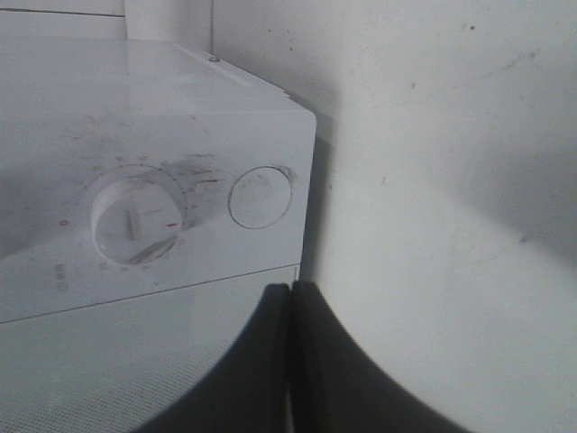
What's the distance from my viewpoint to the spot at [56, 65]?
Answer:
27.6 cm.
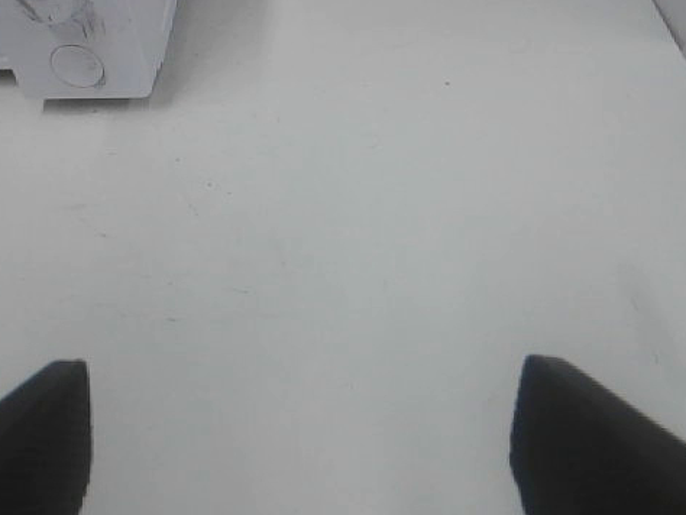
What's the distance from my viewpoint to the spot at [272, 201]?
Answer:
47.3 cm.
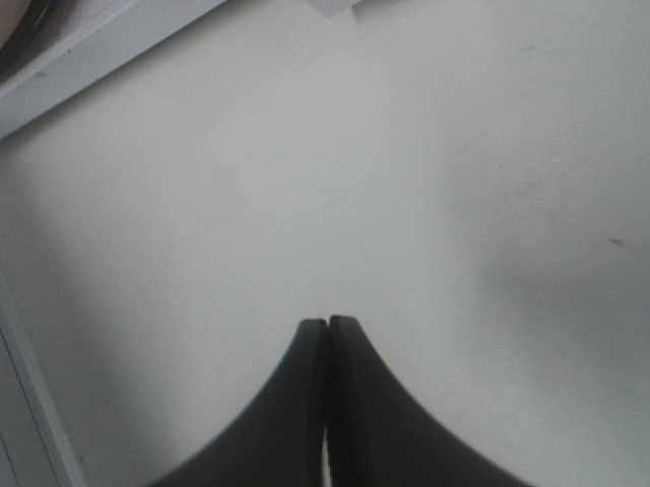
What's the distance from my viewpoint to the spot at [225, 279]?
Answer:
25.2 cm.
